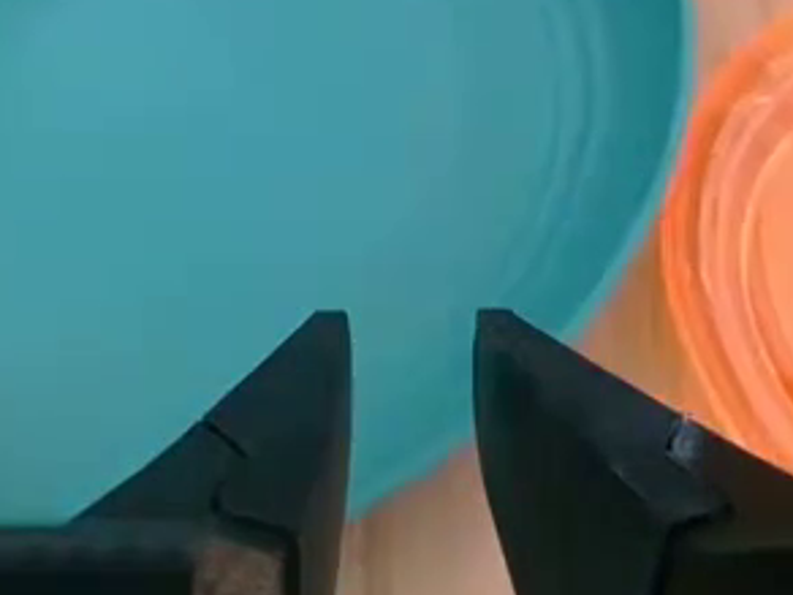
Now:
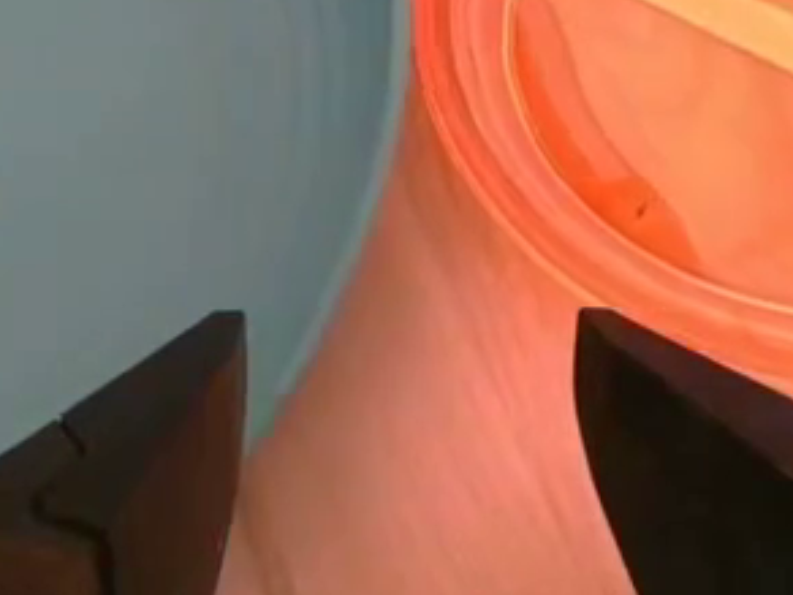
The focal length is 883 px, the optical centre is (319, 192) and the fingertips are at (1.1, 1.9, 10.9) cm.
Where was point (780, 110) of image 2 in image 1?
out of view
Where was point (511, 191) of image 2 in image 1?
[717, 349]
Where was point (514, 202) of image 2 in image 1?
[713, 358]
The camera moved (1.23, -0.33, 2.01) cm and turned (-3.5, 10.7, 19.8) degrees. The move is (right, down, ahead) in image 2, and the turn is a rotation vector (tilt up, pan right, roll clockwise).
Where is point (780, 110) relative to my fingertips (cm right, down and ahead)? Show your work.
Same point in image 1: out of view, so can't triangulate
Depth by eye ≈ 16.3 cm
Right of the camera = (x - centre x) × depth / focal length = (780 - 319) × 16.3 / 883 = 8.5 cm
Down from the camera = (y - centre y) × depth / focal length = (110 - 192) × 16.3 / 883 = -1.5 cm
From the fingertips = (right, down, depth) - fingertips = (8.5, -1.5, 16.3) - (1.1, 1.9, 10.9) = (7.4, -3.4, 5.4) cm
Is that point where the fingertips would close? no
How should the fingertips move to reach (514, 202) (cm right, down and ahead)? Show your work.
Same point in image 1: (713, 358)
Lens distortion: small
Without the rotation = (713, 358) rotated by (3.5, -10.7, -19.8) degrees = (551, 189)
Disparity in x = 551 - 514 = 37 px
Pixels from centre = 551 - 319 = 232 px
Depth = (focal length × move right - pixels from centre × move ahead) / disparity = (883 × 1.23 - 232 × 2.01) / 37 = (1086.09 - 466.32) / 37 = 619.77 / 37 = 16.8 cm
Right of the camera = (x - centre x) × depth / focal length = (514 - 319) × 16.8 / 883 = 3.7 cm
Down from the camera = (y - centre y) × depth / focal length = (202 - 192) × 16.8 / 883 = 0.2 cm
From the fingertips = (right, down, depth) - fingertips = (3.7, 0.2, 16.8) - (1.1, 1.9, 10.9) = (2.6, -1.7, 5.9) cm
Is that point where the fingertips would close? no
